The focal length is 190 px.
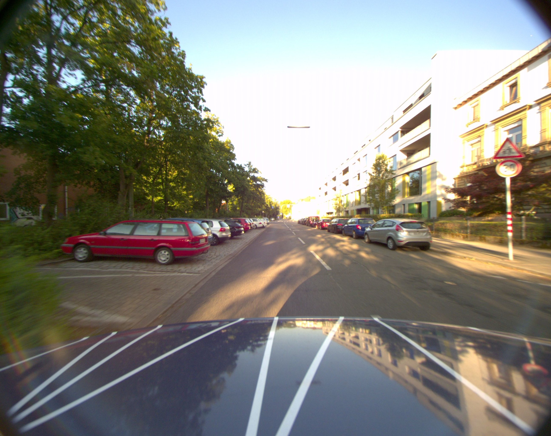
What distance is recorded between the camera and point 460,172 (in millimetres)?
18305

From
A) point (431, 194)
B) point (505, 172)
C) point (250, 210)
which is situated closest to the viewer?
point (505, 172)

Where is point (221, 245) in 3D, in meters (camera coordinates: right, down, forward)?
(-3.30, 1.55, 11.63)

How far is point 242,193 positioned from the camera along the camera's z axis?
26.2 m

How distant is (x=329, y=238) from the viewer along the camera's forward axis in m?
14.4

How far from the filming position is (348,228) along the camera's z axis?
578 inches

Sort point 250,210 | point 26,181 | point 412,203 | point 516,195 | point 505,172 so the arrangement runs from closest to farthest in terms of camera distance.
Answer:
point 505,172, point 516,195, point 26,181, point 412,203, point 250,210

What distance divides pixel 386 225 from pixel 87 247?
39.3 ft

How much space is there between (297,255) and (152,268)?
17.8ft

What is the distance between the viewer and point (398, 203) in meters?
25.1

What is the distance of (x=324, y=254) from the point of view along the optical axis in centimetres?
857

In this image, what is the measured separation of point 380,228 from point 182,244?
9217 millimetres

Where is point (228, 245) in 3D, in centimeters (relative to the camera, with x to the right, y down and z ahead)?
(-291, 153, 1171)

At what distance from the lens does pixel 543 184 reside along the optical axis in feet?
28.6

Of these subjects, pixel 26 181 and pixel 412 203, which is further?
pixel 412 203

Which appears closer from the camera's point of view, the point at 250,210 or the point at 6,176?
the point at 6,176

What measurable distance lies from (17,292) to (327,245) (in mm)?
10362

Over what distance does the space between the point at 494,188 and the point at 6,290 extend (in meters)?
16.1

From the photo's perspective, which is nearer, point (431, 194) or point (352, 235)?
point (352, 235)

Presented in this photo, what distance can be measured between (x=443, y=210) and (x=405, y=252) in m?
14.5

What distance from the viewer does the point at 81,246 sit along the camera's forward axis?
6.10 m

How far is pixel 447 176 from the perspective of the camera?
1881 centimetres

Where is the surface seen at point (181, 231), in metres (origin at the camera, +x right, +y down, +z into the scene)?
(-3.10, 0.36, 6.29)
